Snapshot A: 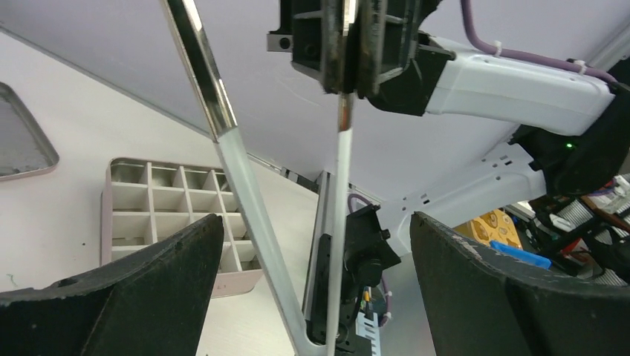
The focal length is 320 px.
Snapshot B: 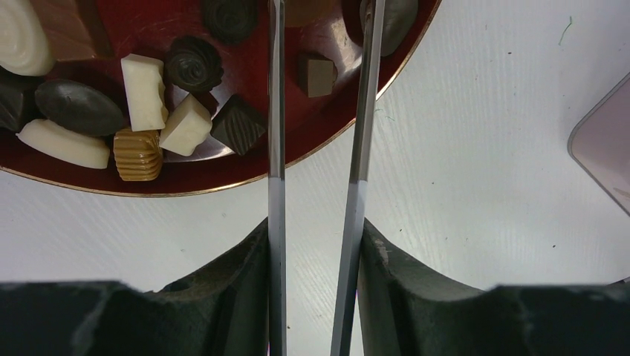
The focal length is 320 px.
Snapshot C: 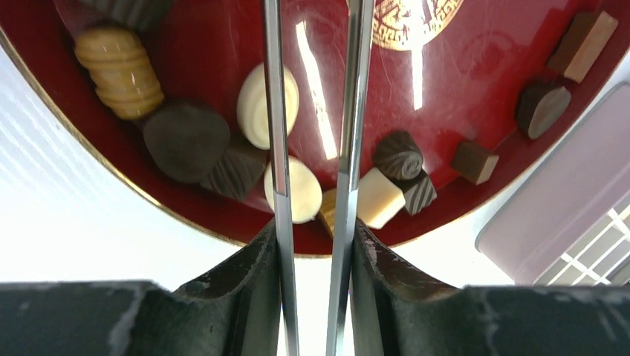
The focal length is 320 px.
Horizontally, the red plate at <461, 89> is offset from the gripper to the right.
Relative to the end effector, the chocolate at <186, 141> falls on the left.
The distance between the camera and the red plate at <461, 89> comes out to 18.9 cm.
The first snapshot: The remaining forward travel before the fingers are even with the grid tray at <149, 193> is 15.9 cm.
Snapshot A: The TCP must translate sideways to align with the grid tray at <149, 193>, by 20.9 cm left.
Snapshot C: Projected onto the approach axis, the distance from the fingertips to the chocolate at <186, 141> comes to 1.2 cm.
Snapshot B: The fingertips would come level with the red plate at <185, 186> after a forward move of 3.4 cm.
